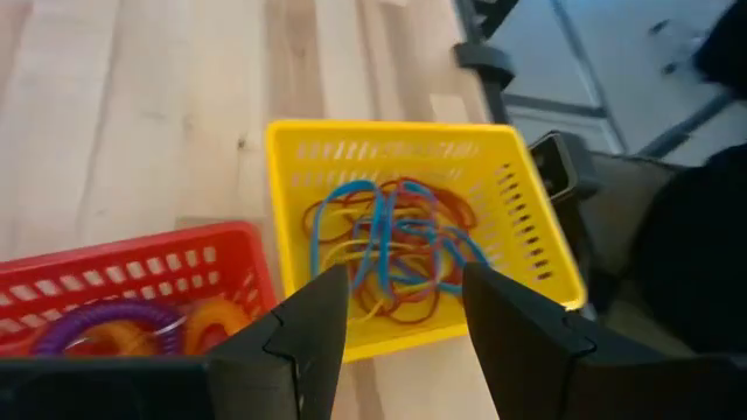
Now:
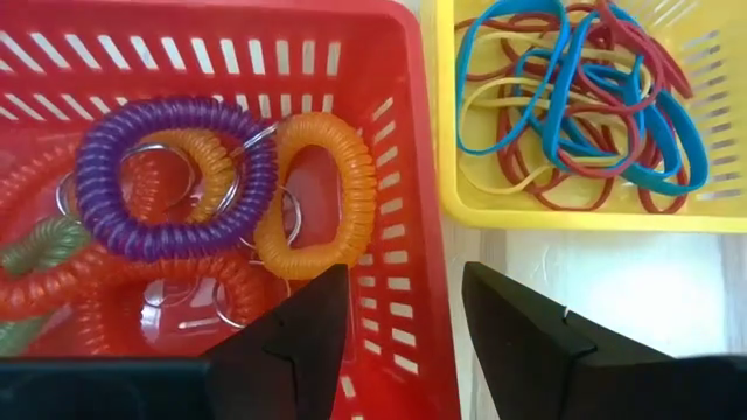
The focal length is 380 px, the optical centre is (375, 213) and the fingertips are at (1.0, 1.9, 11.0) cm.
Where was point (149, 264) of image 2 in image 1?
out of view
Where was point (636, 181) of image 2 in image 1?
[452, 292]
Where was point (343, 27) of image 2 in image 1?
[212, 239]
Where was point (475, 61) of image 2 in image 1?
[326, 229]
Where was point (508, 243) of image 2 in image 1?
[377, 373]
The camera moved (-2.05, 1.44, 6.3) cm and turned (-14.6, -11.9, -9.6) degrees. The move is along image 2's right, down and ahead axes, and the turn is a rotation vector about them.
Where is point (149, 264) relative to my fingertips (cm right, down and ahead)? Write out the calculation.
In image 1: out of view, so can't triangulate
Depth ≈ 11.1 cm
Right of the camera = (x − centre x) × depth / focal length = (149 − 375) × 11.1 / 380 = -6.6 cm
Down from the camera = (y − centre y) × depth / focal length = (264 − 213) × 11.1 / 380 = 1.5 cm
Offset = (right, down, depth) − fingertips = (-6.6, 1.5, 11.1) − (1.0, 1.9, 11.0) = (-7.6, -0.4, 0.1) cm
Is that point where the fingertips would close? no
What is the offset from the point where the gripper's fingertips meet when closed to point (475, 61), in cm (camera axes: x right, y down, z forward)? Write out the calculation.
In image 1: (326, 229)
Lens distortion: small
Corrected for the turn = (326, 229) rotated by (14.6, 11.9, 9.6) degrees = (411, 129)
Parallax in y = 129 − 61 = 68 px
Pixels from centre = 129 − 213 = -84 px
Depth = (focal length × move down − pixels from centre × move ahead) / parallax = (380 × 1.44 − (-84) × 6.3) / 68 = (547.2 − (-529.2)) / 68 = 1076.4 / 68 = 15.8 cm
Right of the camera = (x − centre x) × depth / focal length = (475 − 375) × 15.8 / 380 = 4.2 cm
Down from the camera = (y − centre y) × depth / focal length = (61 − 213) × 15.8 / 380 = -6.3 cm
Offset = (right, down, depth) − fingertips = (4.2, -6.3, 15.8) − (1.0, 1.9, 11.0) = (3.2, -8.2, 4.8) cm
Is that point where the fingertips would close? no
